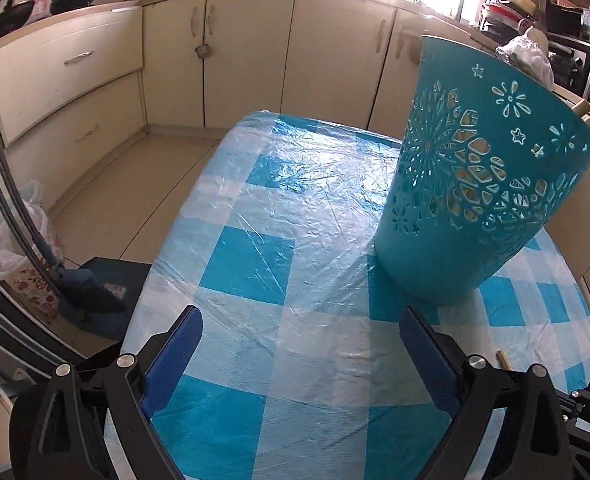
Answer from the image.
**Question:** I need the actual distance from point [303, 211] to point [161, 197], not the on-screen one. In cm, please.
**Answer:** That's roughly 80.7 cm.

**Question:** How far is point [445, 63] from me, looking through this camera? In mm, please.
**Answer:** It's about 81 mm away.

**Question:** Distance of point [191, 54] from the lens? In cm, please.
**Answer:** About 80.7 cm from the camera.

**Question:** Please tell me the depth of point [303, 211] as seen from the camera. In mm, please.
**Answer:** 212 mm from the camera.

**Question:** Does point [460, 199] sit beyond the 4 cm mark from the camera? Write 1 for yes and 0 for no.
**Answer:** 1

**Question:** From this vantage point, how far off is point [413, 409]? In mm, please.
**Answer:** Point [413, 409] sits about 111 mm away.

